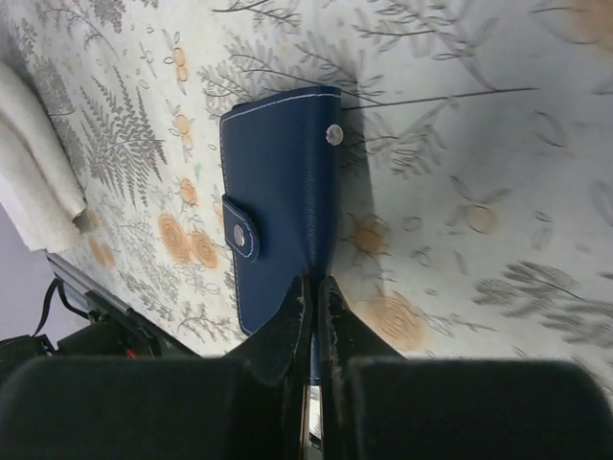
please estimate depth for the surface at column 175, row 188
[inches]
approx. 10.7 in
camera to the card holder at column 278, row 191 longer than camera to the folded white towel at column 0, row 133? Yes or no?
no
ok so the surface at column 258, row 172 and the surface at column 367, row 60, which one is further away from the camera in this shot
the surface at column 258, row 172
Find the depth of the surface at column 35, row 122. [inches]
approx. 15.6 in
